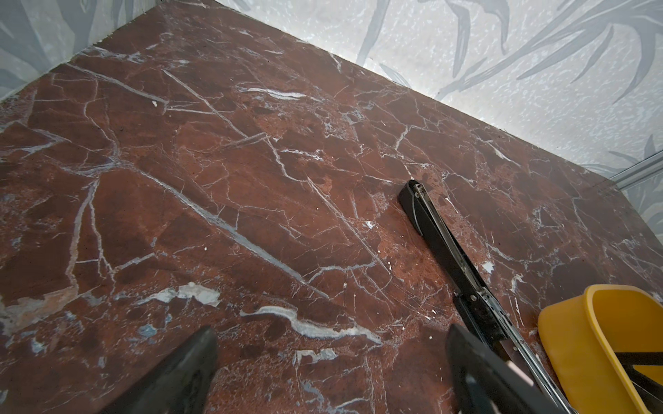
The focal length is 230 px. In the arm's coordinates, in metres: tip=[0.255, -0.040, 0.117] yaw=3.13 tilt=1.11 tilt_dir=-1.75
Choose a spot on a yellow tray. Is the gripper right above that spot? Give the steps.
Yellow tray: pixel (604, 315)
Where the gripper would land: (280, 361)
Offset right in the image ≈ 0.388 m
Offset up in the image ≈ 0.048 m
Image right, in the arm's axes = (cos(yaw), sin(yaw)) = (cos(3.13), sin(3.13)) = (-1.000, 0.012)
Image up, in the arm's axes = (-sin(yaw), cos(yaw)) = (-0.012, -1.000)
Move = offset right × image right + offset up × image up = 0.388 × (-1.000, 0.012) + 0.048 × (-0.012, -1.000) = (-0.389, -0.043) m
New position = tip + move = (0.255, -0.040) + (-0.389, -0.043) = (-0.134, -0.083) m
Length of the move = √((-0.389)² + (-0.043)²) = 0.391 m
Lined up (within 0.02 m)? 0.391 ≥ 0.02, so no
